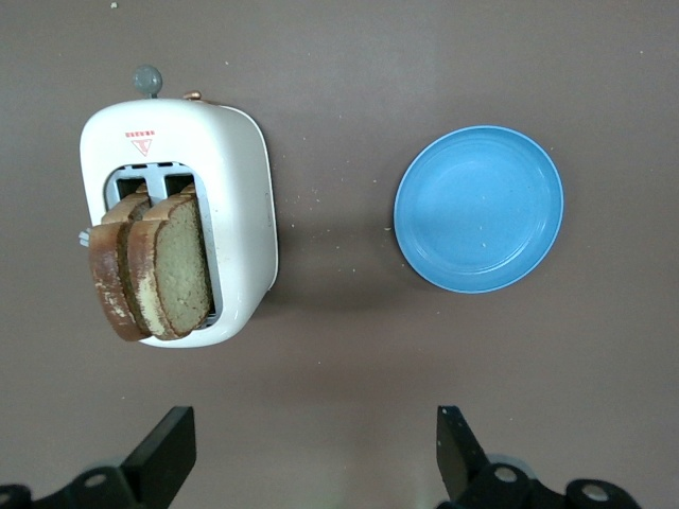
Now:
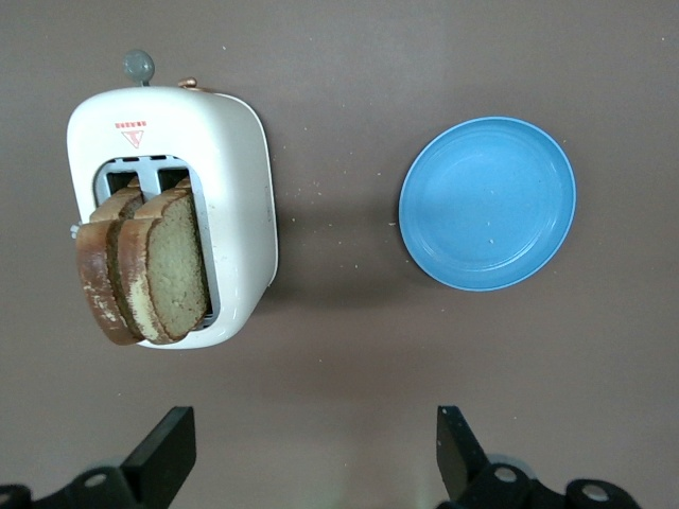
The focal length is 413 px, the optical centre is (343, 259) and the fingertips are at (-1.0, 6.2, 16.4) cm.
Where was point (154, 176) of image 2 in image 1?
[161, 182]
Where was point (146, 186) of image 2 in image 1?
[154, 191]
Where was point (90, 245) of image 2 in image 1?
[102, 245]
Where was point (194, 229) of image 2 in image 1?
[198, 232]
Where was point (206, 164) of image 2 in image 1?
[210, 172]
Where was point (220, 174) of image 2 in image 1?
[223, 181]
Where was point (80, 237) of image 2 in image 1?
[92, 237]
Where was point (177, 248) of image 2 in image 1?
[182, 249]
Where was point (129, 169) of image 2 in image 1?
[138, 175]
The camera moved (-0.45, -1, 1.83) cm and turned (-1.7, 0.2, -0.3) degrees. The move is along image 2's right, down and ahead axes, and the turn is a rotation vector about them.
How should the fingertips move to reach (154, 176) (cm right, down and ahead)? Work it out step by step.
In image 1: (161, 182)
Lens distortion: small
Corrected for the turn = (161, 182) rotated by (1.7, -0.2, 0.3) degrees = (159, 168)
Disparity in y = 168 - 176 = -8 px, too small to triangulate
Estimated depth ~ 32.3 cm
Right of the camera = (x - centre x) * depth / focal length = (154 - 343) * 32.3 / 413 = -14.8 cm
Down from the camera = (y - centre y) * depth / focal length = (176 - 259) * 32.3 / 413 = -6.5 cm
Offset = (right, down, depth) - fingertips = (-14.8, -6.5, 32.3) - (-1.0, 6.2, 16.4) = (-13.8, -12.7, 15.9) cm
Is that point where the fingertips would close? no
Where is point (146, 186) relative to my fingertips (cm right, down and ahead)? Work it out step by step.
In image 1: (154, 191)
Lens distortion: small
Corrected for the turn = (154, 191) rotated by (1.7, -0.2, 0.3) degrees = (152, 177)
Disparity in y = 177 - 186 = -9 px, too small to triangulate
Estimated depth ~ 32.6 cm
Right of the camera = (x - centre x) * depth / focal length = (146 - 343) * 32.6 / 413 = -15.6 cm
Down from the camera = (y - centre y) * depth / focal length = (186 - 259) * 32.6 / 413 = -5.8 cm
Offset = (right, down, depth) - fingertips = (-15.6, -5.8, 32.6) - (-1.0, 6.2, 16.4) = (-14.6, -12.0, 16.2) cm
Is that point where the fingertips would close? no
